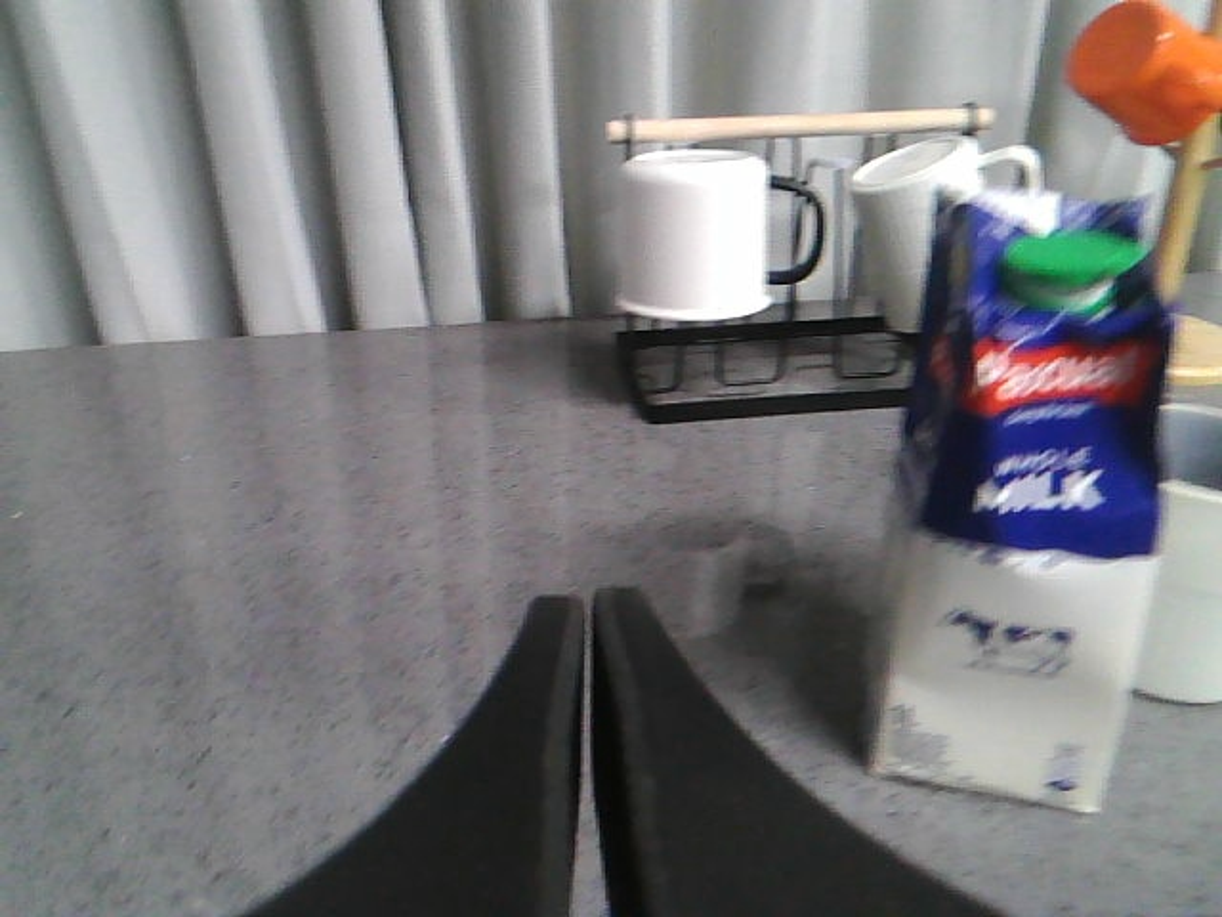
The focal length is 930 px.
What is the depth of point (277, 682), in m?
0.379
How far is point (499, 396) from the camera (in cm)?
62.3
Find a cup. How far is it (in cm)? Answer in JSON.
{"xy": [1184, 575], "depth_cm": 35.2}
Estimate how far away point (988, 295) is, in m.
0.266
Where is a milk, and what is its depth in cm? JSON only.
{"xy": [1030, 518], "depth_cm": 27.5}
